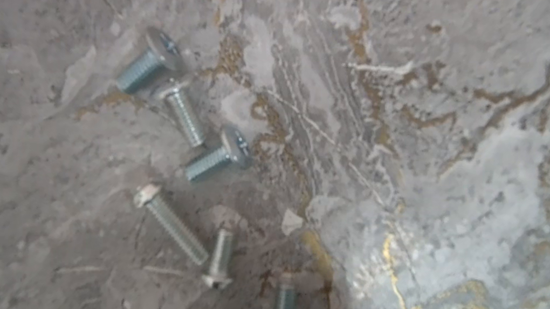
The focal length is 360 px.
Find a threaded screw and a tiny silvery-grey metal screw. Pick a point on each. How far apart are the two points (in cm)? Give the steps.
Threaded screw: at (229, 152), depth ≈ 8.4 cm
Tiny silvery-grey metal screw: at (150, 197), depth ≈ 8.3 cm
Offset in the image plane ≈ 2.0 cm
Depth offset = 8.4 - 8.3 = 0.1 cm
Distance = √(offset in the image plane² + depth offset²) = √(2.0² + 0.1²) = 2.0 cm
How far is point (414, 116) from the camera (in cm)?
9.4
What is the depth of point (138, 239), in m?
0.091
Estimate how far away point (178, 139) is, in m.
0.090
